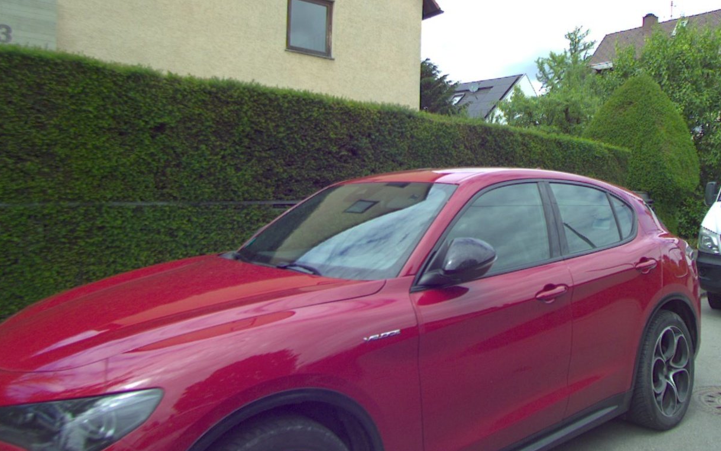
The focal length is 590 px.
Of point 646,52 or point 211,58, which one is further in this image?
point 646,52

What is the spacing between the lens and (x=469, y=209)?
2817mm

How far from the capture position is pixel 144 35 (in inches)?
451

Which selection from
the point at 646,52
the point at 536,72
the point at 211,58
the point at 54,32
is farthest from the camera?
the point at 536,72

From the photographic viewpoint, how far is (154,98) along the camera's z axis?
17.8 ft

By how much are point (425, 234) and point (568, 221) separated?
104 cm

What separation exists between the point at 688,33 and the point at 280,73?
10.7 meters

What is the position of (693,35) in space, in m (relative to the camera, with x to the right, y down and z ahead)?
(8.72, -4.77, 14.50)

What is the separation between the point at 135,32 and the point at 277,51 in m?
2.93

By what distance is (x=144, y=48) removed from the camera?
11.5 m

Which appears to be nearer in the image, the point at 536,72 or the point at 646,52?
the point at 646,52

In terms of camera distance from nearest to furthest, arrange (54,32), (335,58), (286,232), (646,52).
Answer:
1. (286,232)
2. (54,32)
3. (335,58)
4. (646,52)

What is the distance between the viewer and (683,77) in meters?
14.6

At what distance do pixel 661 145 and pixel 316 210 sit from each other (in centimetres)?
995

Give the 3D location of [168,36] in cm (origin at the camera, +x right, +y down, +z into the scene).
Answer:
(-380, -361, 1171)

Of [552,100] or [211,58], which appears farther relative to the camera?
[552,100]

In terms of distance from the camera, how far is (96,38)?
1105 centimetres

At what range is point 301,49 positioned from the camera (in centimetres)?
1325

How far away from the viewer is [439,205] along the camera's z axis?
2.92 meters

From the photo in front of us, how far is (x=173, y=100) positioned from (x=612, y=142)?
389 inches

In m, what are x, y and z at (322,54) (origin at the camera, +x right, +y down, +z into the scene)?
(-0.89, -3.84, 13.55)

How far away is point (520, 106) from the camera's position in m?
19.5

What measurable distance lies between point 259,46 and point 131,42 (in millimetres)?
2609
